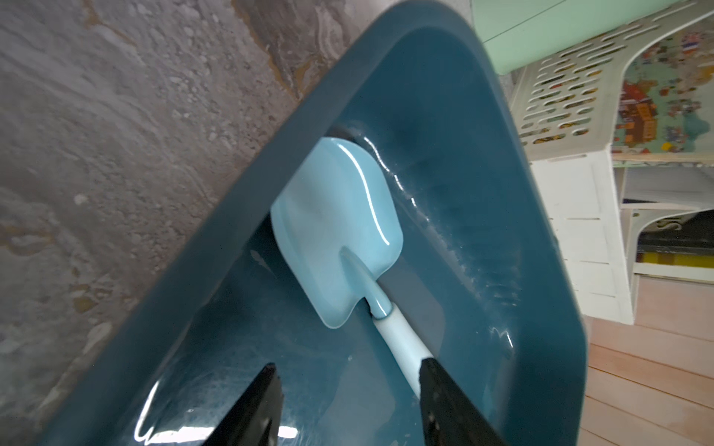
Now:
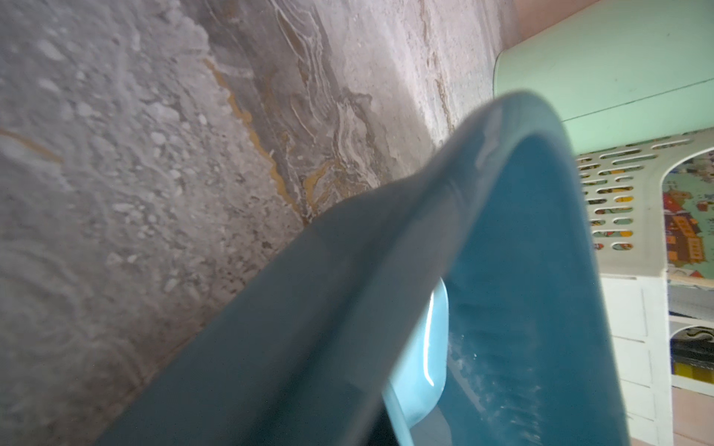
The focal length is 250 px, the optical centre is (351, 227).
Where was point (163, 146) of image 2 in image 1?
[193, 38]
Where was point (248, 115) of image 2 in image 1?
[247, 15]
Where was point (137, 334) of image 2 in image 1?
[197, 165]
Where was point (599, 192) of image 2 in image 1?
[571, 89]
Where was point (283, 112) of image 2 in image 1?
[272, 13]
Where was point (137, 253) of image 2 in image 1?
[189, 112]
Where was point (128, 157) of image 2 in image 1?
[173, 45]
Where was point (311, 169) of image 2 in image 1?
[298, 62]
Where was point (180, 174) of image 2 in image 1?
[206, 59]
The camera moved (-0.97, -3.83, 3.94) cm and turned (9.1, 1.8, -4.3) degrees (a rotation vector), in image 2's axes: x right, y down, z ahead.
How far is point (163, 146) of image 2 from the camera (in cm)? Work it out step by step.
Same point in image 1: (193, 38)
Lens distortion: small, but non-square pixels can throw off triangulation
Depth ≈ 6.9 cm
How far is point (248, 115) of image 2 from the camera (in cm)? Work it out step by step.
Same point in image 1: (247, 15)
Lens distortion: small, but non-square pixels can throw off triangulation
Depth ≈ 8.4 cm
